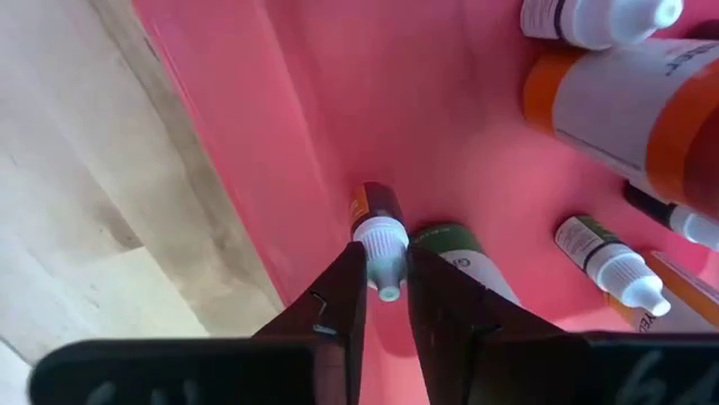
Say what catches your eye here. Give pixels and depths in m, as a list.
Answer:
- green-labelled bottle [461, 253]: 0.138 m
- large orange bottle [629, 104]: 0.085 m
- small dark bottle [378, 221]: 0.112 m

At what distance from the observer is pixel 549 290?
18.0cm

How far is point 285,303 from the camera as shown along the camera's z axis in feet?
0.558

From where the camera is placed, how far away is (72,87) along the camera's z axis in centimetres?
12.0

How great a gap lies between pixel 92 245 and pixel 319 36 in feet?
0.404

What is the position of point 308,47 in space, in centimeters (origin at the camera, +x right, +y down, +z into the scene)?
(-1.6, -5.0, 12.1)

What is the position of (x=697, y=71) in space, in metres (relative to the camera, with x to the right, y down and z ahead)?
(0.070, -0.027, 0.075)

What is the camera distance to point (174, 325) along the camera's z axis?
171mm

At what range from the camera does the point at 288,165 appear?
0.457ft

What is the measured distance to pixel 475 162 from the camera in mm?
144

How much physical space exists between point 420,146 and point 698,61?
0.262ft

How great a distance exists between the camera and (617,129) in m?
0.089

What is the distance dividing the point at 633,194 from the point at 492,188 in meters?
0.059

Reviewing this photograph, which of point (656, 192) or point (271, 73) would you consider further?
point (271, 73)

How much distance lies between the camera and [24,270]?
15.1cm

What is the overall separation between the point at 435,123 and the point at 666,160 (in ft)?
0.238

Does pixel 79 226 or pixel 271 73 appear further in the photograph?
pixel 79 226

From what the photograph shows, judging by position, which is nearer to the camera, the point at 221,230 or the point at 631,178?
the point at 631,178
